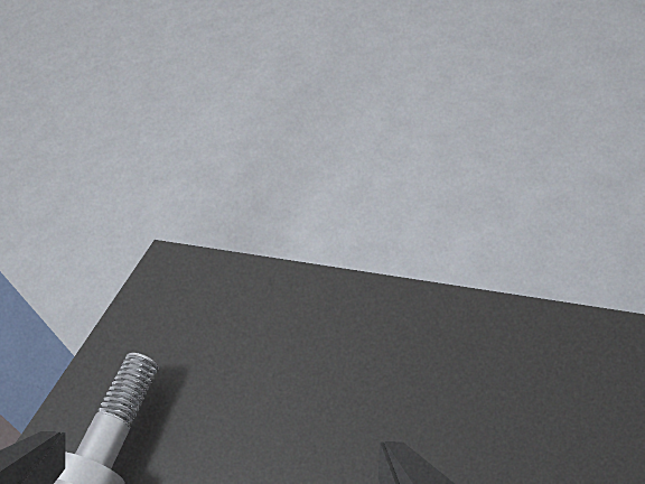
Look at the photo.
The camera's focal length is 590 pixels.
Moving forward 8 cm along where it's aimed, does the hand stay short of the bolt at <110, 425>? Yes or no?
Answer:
yes
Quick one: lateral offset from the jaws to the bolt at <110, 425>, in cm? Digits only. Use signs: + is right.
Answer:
-7.6
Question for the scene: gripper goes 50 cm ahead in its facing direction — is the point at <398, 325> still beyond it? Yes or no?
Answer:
no
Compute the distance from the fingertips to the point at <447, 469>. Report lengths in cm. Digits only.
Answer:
19.4
